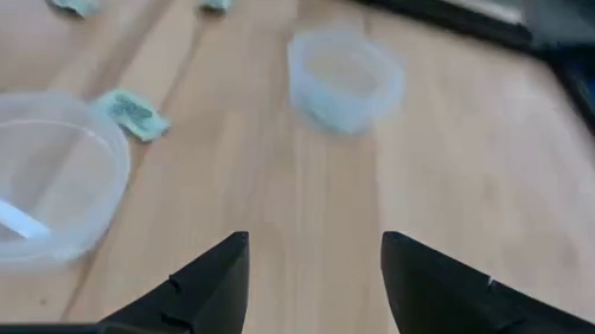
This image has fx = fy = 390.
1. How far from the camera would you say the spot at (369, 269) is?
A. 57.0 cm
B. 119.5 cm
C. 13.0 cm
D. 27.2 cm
D. 27.2 cm
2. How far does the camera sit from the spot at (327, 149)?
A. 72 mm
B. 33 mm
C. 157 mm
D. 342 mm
D. 342 mm
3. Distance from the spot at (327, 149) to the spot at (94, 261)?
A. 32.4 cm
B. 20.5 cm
B. 20.5 cm
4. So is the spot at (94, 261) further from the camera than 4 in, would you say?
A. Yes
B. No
A. Yes
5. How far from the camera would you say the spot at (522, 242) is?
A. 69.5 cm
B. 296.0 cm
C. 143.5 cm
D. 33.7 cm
D. 33.7 cm
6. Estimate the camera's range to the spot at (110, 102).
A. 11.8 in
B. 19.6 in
A. 11.8 in
